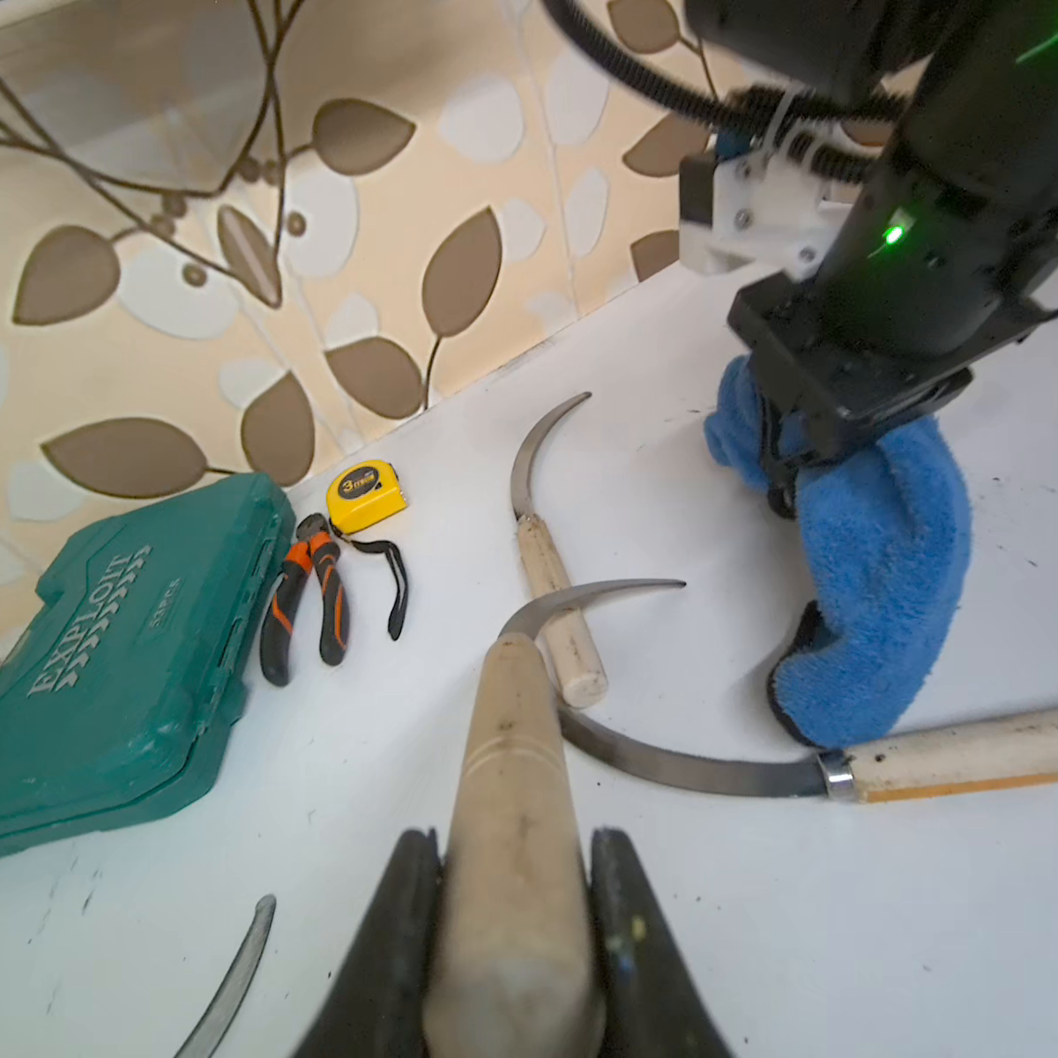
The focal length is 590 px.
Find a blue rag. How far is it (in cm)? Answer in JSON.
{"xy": [883, 512], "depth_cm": 22.5}
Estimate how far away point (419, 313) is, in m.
0.56
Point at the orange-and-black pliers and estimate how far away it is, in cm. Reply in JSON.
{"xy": [314, 553], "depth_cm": 42.8}
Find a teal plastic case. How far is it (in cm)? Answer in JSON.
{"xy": [90, 740], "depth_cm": 31.1}
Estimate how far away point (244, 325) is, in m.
0.50
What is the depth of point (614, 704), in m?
0.29
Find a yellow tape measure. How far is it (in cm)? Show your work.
Location: (367, 497)
Edges: (328, 512), (397, 478)
Apparent size = sqrt((397 - 328)^2 + (512 - 478)^2) = 77 px
Real size: about 5.7 cm
Distance from the camera = focal length * real size / apparent size = 590 * 5.7 / 77 = 43.7 cm
